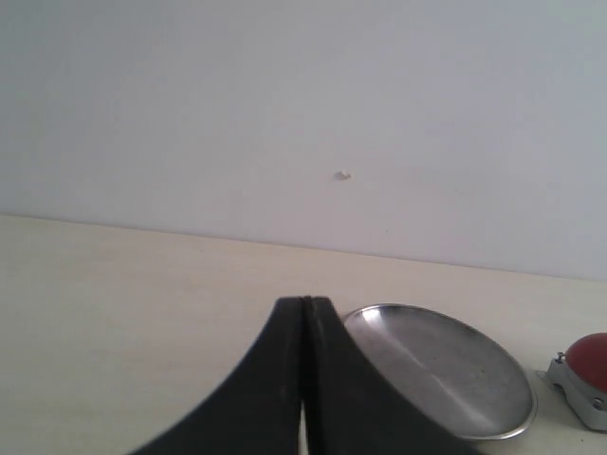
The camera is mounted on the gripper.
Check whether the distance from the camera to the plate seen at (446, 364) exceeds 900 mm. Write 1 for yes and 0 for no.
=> 0
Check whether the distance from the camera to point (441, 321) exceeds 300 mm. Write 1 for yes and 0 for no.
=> 1
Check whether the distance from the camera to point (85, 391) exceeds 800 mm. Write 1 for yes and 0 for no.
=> 0
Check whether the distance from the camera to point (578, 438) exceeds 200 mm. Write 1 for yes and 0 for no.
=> 1
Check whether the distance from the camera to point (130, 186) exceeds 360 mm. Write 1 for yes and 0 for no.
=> 1
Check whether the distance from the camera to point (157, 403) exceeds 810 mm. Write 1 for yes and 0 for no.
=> 0
